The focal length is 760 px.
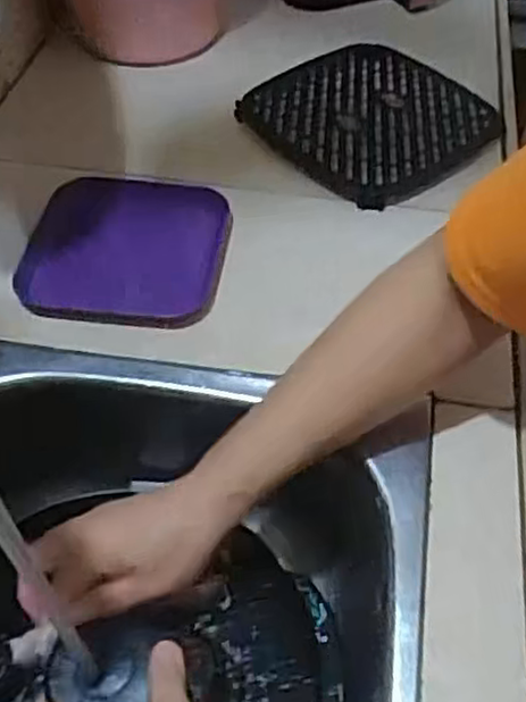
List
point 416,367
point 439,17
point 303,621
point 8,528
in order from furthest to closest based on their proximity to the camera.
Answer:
1. point 439,17
2. point 303,621
3. point 416,367
4. point 8,528

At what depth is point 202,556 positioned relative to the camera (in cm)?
45.5

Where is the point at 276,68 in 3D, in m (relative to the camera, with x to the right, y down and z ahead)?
(0.016, -0.320, 0.853)

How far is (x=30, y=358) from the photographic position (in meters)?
0.550

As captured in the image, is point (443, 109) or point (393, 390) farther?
point (443, 109)

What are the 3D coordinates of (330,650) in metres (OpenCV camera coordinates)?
(0.045, 0.195, 0.507)

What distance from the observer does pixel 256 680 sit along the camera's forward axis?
485mm

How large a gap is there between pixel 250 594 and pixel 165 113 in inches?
21.77

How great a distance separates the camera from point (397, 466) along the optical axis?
1.591ft

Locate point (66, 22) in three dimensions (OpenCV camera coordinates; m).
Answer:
(-0.194, -0.327, 0.761)

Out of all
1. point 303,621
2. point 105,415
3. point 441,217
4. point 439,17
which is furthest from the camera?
point 439,17

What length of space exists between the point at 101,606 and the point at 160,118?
0.567 m

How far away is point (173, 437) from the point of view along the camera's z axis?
2.010 ft

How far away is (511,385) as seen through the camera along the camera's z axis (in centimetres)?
50.8

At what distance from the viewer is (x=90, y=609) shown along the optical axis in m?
0.465

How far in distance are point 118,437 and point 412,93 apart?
42.0cm

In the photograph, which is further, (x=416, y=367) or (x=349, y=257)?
(x=349, y=257)

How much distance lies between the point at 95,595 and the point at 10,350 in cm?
18.7

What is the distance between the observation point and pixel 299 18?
0.829m

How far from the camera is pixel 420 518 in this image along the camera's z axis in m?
0.467

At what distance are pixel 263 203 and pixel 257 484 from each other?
27.6cm

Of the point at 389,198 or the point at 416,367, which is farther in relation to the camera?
the point at 389,198

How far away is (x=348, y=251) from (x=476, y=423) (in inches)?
8.14
